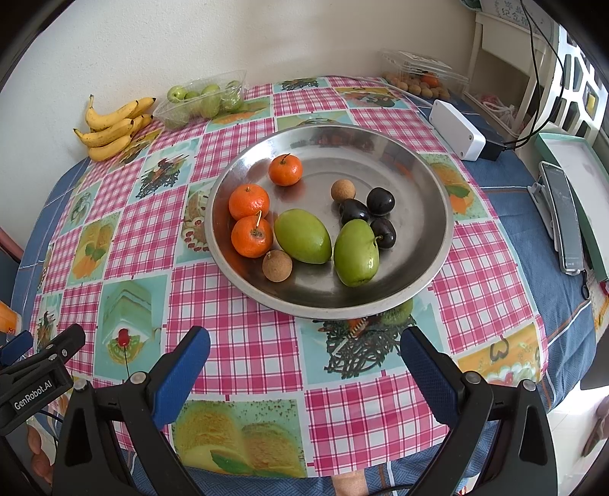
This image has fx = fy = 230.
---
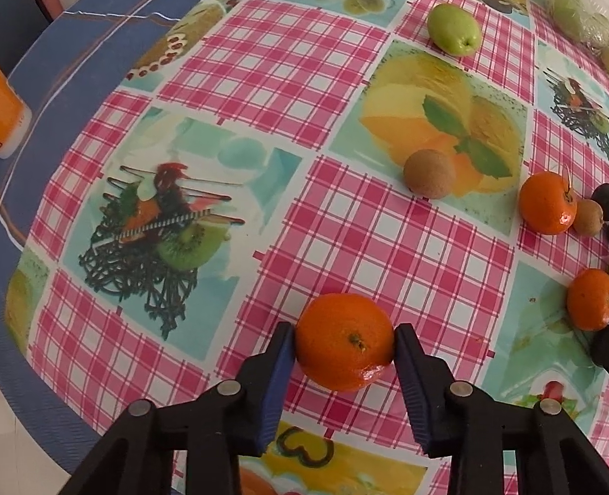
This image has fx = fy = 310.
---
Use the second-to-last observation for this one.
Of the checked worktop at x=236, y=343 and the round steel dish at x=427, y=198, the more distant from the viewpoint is the round steel dish.
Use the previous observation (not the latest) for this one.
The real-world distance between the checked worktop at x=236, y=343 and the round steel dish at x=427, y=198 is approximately 22.7 centimetres.
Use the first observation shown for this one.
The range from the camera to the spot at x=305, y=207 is 23.7 centimetres.
